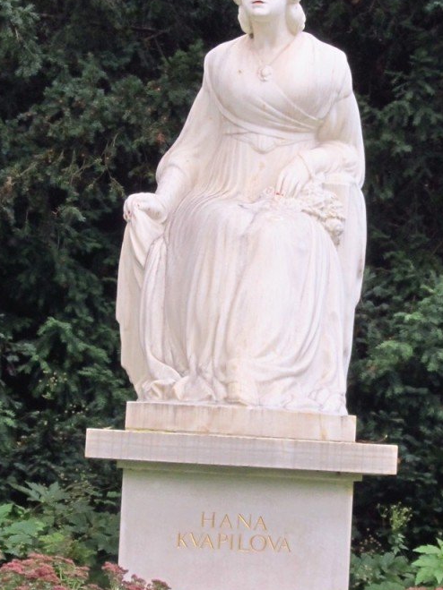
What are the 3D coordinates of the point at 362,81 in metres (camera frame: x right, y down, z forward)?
(0.97, -1.47, 12.93)

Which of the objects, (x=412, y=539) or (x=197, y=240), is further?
(x=412, y=539)

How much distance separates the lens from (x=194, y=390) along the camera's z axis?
7.77 meters

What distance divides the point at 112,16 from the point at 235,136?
4.62 metres

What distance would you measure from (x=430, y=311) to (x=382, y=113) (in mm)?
1644

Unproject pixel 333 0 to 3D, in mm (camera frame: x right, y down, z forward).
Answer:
(743, -1964, 12581)

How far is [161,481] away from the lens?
752cm

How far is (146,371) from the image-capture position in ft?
25.8

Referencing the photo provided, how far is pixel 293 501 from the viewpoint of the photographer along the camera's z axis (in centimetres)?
748

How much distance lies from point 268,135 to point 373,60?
489 centimetres

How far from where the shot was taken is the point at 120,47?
12887 millimetres

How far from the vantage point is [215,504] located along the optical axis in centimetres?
749

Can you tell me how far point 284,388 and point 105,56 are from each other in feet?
18.0

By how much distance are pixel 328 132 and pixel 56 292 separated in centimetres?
463

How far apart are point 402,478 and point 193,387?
396 centimetres

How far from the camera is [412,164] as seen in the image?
12.4m

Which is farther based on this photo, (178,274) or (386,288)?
(386,288)

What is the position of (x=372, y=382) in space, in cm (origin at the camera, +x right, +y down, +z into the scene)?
(91, 53, 1140)

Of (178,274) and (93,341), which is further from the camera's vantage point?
(93,341)

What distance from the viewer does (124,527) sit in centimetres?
758

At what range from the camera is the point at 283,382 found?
7.66 metres
